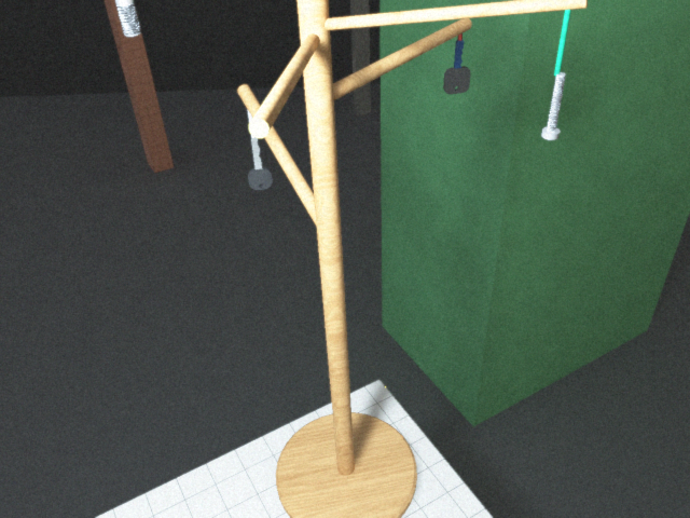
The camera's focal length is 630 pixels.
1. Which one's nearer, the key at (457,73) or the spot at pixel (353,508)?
The key at (457,73).
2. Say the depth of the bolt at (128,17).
Approximately 0.354 m.
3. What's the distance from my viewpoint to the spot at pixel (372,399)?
Approximately 0.749 m.
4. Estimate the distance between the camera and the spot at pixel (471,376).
Approximately 1.555 m.
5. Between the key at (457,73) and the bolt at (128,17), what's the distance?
Approximately 0.270 m.
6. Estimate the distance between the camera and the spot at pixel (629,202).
Approximately 1.440 m.
